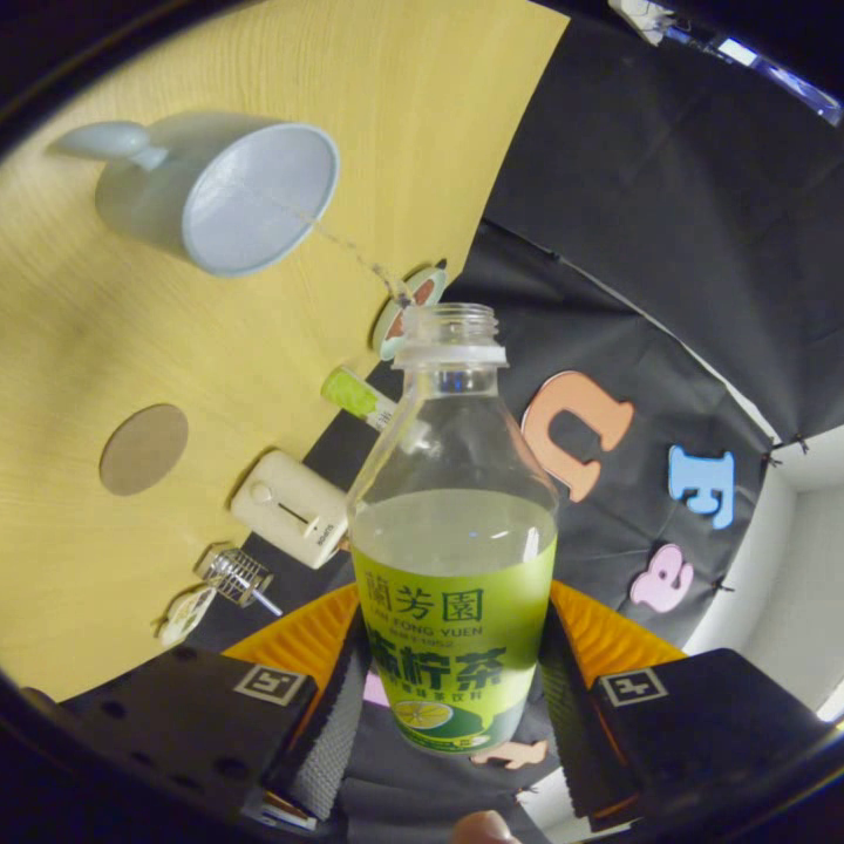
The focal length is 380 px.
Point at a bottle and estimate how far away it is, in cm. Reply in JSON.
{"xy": [453, 499], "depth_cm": 8.9}
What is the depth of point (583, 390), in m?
0.927
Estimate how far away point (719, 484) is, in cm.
103.0
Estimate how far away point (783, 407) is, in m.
0.940
